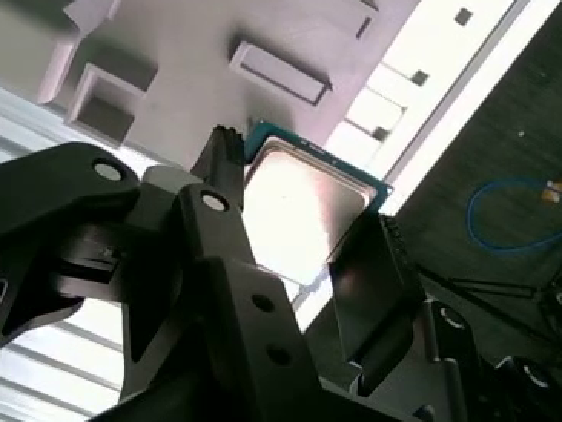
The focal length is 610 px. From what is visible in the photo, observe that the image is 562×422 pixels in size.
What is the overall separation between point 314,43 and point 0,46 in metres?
0.185

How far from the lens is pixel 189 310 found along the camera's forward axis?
9.2 centimetres

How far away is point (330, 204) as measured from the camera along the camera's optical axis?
161 mm

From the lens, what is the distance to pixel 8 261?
3.37 inches

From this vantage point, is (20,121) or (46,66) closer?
(46,66)

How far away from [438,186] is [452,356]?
1.310 m

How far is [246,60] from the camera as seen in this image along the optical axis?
0.338 metres

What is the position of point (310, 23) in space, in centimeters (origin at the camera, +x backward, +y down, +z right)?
(-33.9, -10.2, 1.6)

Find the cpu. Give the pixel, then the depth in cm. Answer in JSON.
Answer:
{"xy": [306, 195], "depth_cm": 15.9}

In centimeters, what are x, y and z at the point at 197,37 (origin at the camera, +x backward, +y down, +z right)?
(-34.1, -9.6, -4.7)

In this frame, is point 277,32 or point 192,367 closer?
point 192,367

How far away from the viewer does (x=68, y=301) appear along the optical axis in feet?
0.360

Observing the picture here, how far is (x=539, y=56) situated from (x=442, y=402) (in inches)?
50.56

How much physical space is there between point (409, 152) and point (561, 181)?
1.126 metres

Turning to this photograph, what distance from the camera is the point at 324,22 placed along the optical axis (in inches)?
13.33

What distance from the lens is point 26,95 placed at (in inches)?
8.32

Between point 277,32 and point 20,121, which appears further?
point 20,121

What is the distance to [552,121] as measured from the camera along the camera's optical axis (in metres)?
1.305
